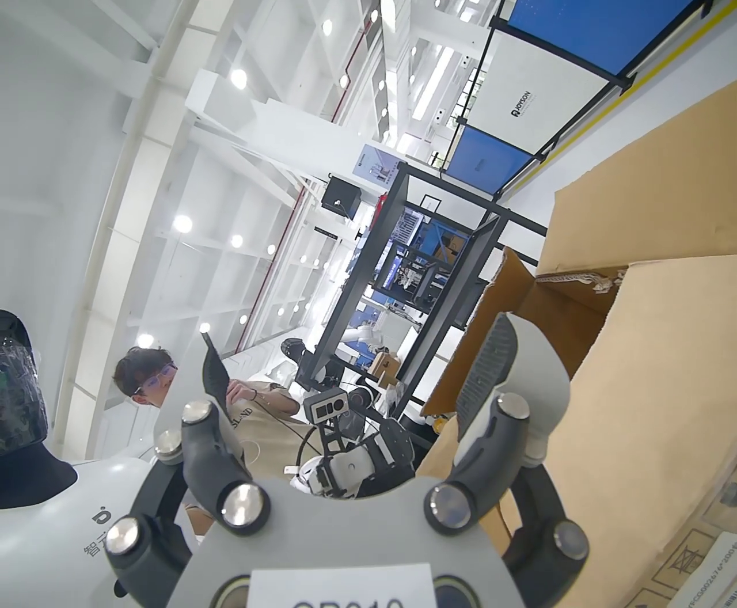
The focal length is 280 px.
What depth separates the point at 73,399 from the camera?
3.143 m

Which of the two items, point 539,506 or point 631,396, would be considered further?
point 631,396

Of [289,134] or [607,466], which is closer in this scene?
[607,466]

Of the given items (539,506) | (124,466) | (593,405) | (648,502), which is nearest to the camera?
(539,506)

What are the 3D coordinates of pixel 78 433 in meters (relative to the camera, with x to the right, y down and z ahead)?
(-3.403, 1.599, 3.133)

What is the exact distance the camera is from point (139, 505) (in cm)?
6.5

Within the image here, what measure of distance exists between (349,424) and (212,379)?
363 millimetres

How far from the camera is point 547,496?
70 millimetres

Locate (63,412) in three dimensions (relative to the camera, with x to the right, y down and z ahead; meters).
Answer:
(-3.550, 1.334, 3.095)

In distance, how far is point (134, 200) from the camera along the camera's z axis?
304.5cm

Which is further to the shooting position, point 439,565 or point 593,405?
point 593,405

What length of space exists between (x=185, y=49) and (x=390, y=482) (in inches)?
163.81

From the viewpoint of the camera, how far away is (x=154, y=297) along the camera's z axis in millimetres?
3745

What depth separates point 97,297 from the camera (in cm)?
317.2

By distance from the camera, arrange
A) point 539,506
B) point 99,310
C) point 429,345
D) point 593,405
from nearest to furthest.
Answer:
point 539,506 → point 593,405 → point 429,345 → point 99,310

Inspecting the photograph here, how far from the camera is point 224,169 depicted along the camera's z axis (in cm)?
394.3

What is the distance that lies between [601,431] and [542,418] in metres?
0.150

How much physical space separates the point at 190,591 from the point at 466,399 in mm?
82

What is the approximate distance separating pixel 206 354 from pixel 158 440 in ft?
0.108

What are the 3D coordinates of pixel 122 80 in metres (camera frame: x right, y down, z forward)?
(-2.568, -2.364, 2.727)

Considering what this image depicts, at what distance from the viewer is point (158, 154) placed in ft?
9.653

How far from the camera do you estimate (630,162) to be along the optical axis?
226mm

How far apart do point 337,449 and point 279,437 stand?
59.3 cm
